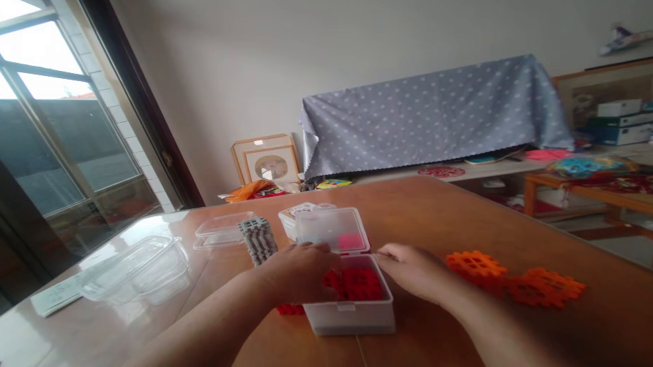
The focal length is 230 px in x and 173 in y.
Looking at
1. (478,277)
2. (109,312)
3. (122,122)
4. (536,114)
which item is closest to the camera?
(478,277)

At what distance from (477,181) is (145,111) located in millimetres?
2280

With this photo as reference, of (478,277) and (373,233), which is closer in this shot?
(478,277)

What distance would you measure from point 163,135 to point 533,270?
1.79 metres

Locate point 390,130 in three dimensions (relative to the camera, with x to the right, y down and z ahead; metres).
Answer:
(0.387, -0.443, 1.514)

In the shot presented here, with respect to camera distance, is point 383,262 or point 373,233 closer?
point 383,262

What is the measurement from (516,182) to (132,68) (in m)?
2.77

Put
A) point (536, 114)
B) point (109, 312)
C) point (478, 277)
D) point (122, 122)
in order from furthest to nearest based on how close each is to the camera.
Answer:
point (536, 114), point (122, 122), point (109, 312), point (478, 277)

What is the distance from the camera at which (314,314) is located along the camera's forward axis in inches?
13.72

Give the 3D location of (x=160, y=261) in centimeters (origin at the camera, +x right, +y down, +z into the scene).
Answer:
(-33.8, 21.4, 45.0)

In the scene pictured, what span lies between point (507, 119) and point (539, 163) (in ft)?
1.25

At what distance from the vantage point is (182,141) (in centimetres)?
161.3

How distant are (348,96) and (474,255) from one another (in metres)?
1.25

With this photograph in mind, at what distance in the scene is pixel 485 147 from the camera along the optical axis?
5.469ft

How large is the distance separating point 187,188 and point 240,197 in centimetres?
39.4

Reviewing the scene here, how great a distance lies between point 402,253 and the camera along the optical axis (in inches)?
15.48

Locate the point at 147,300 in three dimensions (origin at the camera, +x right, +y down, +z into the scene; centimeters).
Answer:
(-35.6, 31.0, 44.6)

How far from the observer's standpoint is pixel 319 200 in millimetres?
831

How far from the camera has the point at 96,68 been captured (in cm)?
107.8

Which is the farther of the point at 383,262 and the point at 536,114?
the point at 536,114

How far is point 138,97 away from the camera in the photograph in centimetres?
118.5

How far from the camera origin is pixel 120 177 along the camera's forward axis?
11.120 feet

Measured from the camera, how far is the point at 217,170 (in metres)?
1.73
